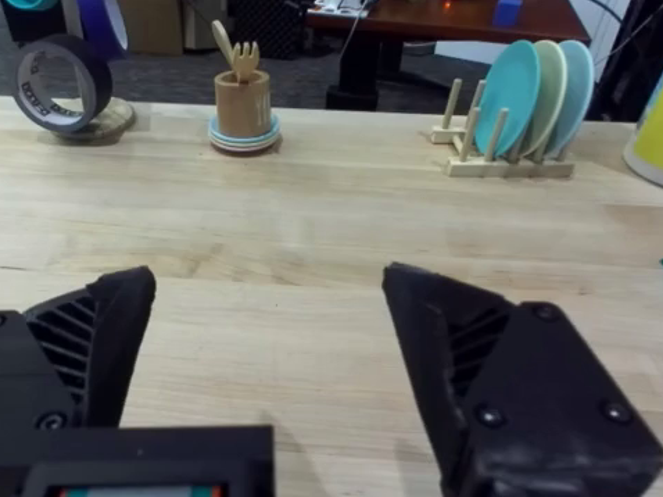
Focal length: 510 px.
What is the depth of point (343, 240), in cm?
44.5
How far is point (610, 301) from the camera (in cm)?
39.1
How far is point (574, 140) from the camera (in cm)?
58.5
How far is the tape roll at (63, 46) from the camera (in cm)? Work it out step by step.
Actual size ≈ 10.1 cm
Opposite edges: (27, 115), (92, 50)
Size in the image = √((92 - 27)² + (115 - 50)²) = 92 px
Depth = focal length · actual size / size in the image = 510 · 10.1 / 92 = 56.0 cm
